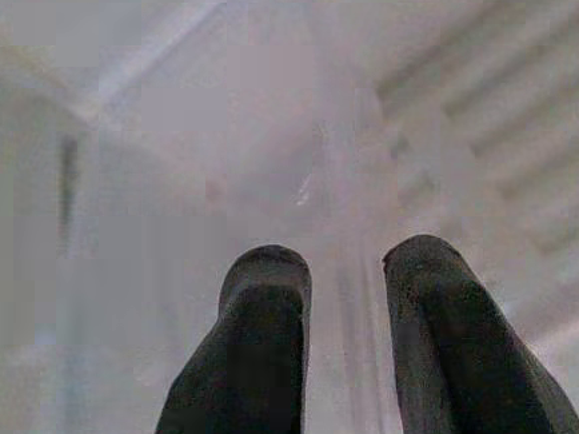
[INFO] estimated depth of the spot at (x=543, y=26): 30.6 cm
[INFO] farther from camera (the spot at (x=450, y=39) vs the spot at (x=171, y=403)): the spot at (x=450, y=39)
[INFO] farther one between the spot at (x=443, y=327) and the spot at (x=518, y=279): the spot at (x=518, y=279)
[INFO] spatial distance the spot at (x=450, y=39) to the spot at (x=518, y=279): 15.6 cm
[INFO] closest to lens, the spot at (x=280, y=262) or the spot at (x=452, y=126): the spot at (x=280, y=262)
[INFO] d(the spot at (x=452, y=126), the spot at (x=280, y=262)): 25.4 cm
